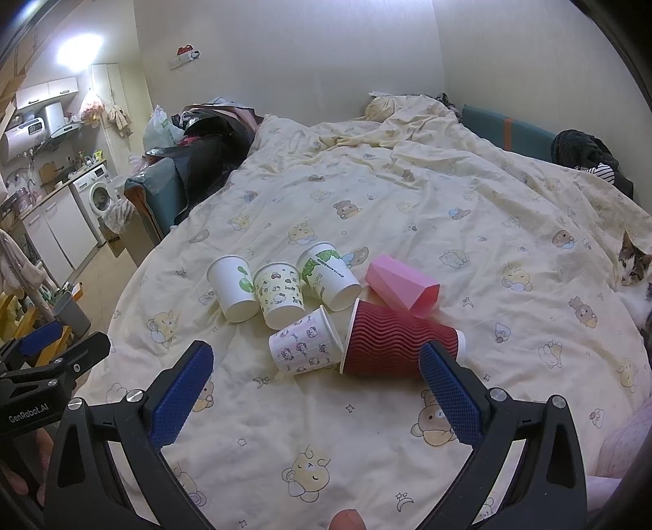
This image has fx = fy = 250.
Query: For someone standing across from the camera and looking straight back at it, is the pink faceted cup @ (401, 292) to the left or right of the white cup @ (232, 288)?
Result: Left.
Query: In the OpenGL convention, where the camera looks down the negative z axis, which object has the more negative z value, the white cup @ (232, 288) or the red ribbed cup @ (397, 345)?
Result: The white cup.
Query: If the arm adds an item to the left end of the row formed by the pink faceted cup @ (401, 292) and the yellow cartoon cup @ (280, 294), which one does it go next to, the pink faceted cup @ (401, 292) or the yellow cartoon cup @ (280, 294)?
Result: The yellow cartoon cup.
